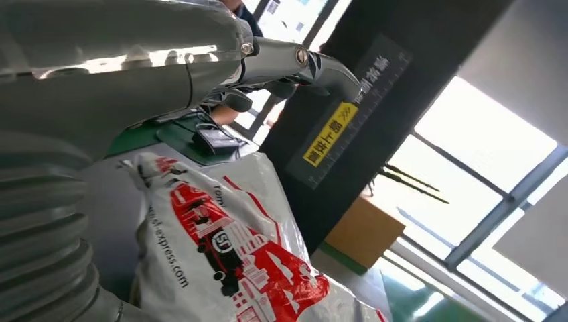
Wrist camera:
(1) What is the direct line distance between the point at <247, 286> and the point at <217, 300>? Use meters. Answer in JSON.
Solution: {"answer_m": 0.02}
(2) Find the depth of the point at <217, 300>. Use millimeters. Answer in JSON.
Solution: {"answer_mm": 201}
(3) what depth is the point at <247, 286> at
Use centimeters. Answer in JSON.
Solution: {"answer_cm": 21}
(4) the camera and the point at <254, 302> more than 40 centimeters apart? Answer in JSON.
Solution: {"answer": false}
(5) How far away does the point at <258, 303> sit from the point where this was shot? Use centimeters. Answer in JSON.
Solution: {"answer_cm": 21}
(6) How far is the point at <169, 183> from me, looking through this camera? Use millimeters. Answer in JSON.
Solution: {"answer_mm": 231}
